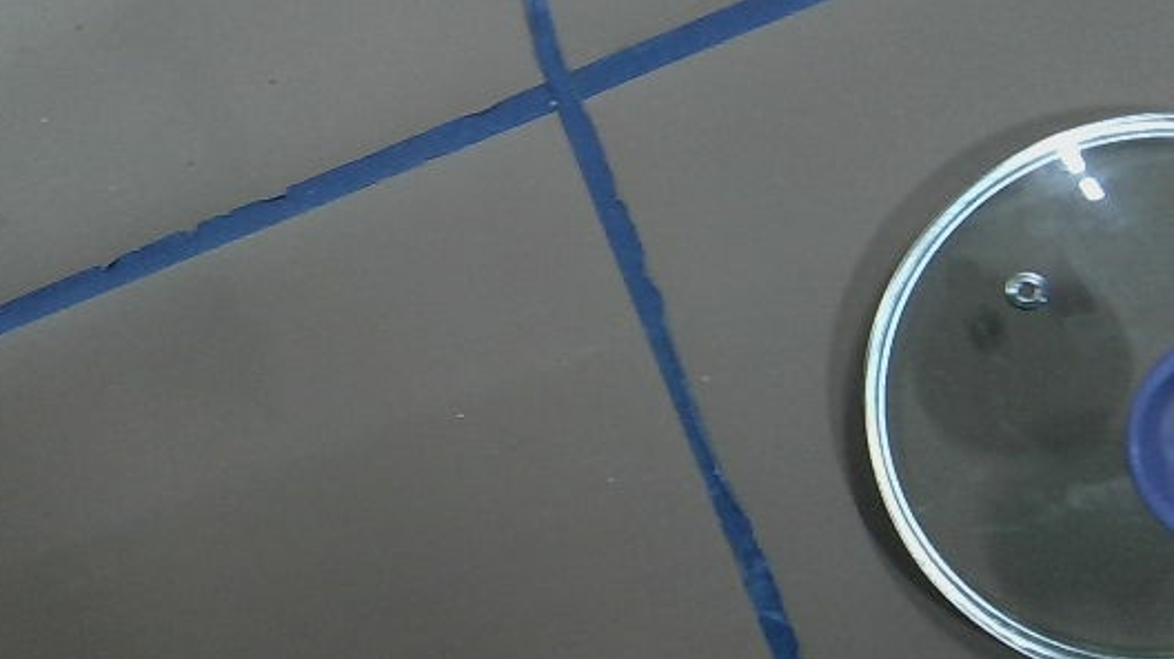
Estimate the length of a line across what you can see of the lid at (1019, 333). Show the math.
Physical span ≈ 15.2 cm
Edge pixels: (1019, 154), (1019, 649)
Span in pixels = 649 - 154 = 495 px
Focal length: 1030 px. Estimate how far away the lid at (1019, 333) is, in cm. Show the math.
Distance = focal length · physical span / span in pixels = 1030 · 15.2 / 495 = 31.6 cm
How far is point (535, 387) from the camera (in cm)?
33.8
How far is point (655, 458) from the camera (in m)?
0.334
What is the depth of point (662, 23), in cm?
32.6
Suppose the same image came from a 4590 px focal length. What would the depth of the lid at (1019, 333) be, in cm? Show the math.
Distance = focal length · physical span / span in pixels = 4590 · 15.2 / 495 = 140.9 cm
